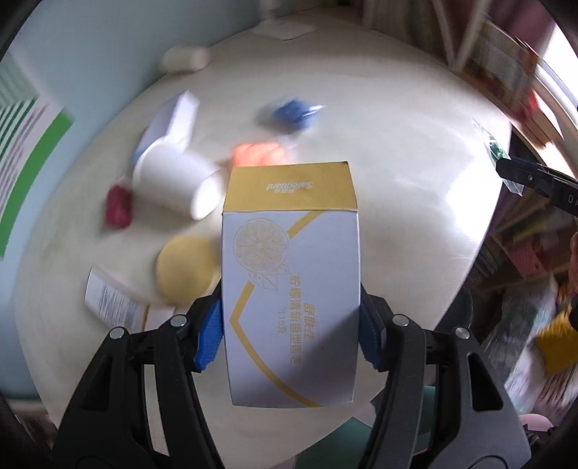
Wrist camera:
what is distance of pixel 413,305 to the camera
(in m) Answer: 0.18 metres
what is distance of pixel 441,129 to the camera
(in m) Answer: 0.24 metres
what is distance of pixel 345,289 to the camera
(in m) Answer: 0.08 metres
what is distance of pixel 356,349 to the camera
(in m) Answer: 0.08 metres
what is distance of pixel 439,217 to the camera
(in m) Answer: 0.20 metres
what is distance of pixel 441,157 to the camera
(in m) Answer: 0.23 metres
